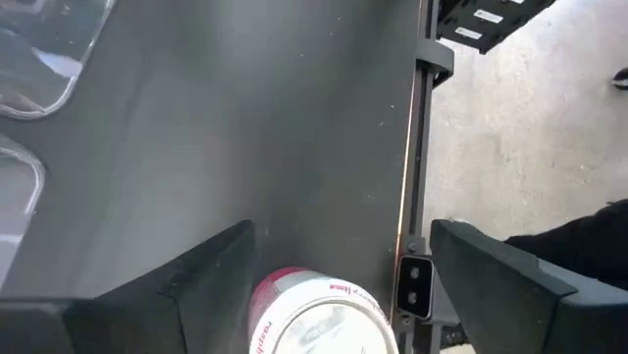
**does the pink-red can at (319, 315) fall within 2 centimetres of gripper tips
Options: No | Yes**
No

